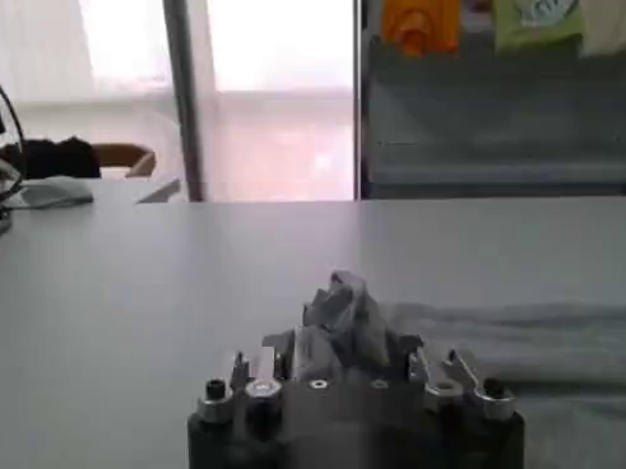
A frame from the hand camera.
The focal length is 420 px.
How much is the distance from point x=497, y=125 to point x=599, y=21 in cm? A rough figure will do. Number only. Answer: 45
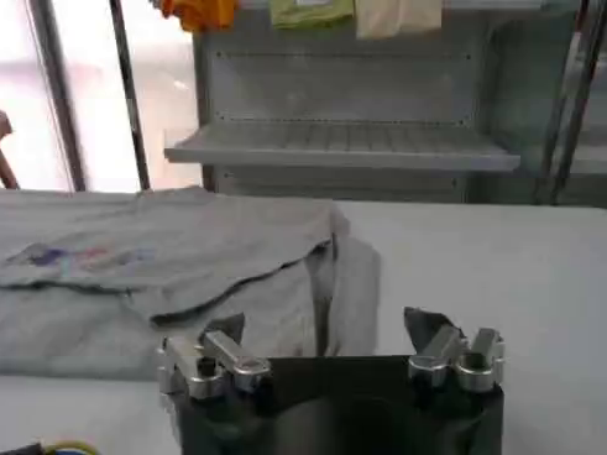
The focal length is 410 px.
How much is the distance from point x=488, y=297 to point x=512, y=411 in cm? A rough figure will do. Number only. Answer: 16
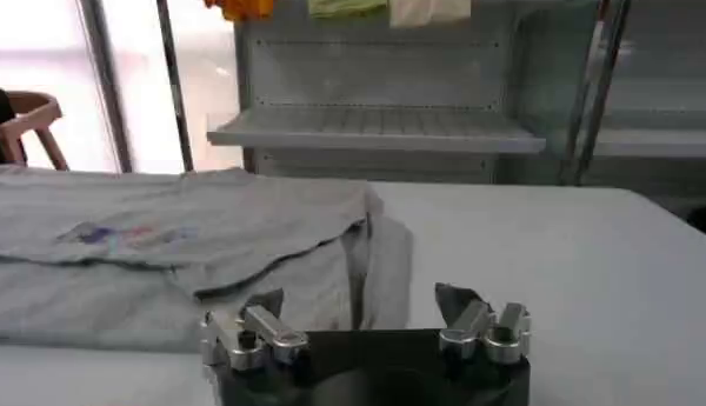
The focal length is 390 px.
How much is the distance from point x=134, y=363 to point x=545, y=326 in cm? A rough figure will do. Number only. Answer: 32
